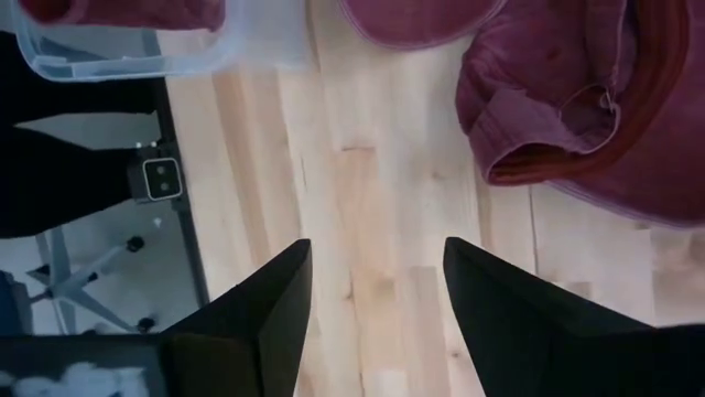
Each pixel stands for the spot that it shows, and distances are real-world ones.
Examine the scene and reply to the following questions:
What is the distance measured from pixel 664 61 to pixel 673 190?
0.097 m

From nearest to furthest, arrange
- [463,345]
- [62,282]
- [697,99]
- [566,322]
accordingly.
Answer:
1. [566,322]
2. [697,99]
3. [463,345]
4. [62,282]

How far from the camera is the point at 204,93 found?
39.5 cm

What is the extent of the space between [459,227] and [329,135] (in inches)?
6.15

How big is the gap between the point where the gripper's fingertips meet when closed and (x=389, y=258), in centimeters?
25.9

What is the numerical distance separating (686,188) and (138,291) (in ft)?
5.836

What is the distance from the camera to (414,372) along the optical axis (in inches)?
14.85

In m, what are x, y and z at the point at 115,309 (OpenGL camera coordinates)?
(-1.067, -0.495, -1.595)

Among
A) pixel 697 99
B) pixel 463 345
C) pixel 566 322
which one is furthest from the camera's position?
pixel 463 345

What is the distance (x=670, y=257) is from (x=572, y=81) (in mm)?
167

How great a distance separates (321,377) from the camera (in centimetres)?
41.2

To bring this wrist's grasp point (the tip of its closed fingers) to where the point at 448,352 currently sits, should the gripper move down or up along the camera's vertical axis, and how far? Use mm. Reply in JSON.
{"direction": "down", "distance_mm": 137}

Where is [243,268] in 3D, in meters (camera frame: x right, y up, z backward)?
(-0.126, -0.081, -0.418)

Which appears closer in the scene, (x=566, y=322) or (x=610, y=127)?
(x=566, y=322)

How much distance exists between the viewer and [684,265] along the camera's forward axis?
289 mm

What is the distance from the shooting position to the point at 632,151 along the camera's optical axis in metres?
0.278

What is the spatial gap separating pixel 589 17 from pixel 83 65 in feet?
1.226

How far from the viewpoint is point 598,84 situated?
278 mm

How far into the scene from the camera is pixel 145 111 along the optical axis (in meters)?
0.428

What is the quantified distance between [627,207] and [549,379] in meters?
0.280

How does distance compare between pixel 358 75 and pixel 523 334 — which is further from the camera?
pixel 358 75

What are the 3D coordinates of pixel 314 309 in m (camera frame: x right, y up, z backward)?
(-0.041, -0.123, -0.399)

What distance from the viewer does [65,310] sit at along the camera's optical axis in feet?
5.520

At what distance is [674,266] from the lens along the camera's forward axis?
0.956 ft

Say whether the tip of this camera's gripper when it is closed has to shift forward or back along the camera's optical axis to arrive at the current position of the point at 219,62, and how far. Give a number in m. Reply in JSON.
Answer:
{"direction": "forward", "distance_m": 0.135}

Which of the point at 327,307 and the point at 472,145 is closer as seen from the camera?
the point at 472,145

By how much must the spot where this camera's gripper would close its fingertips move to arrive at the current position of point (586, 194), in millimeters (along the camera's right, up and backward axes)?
(165, 22, -154)
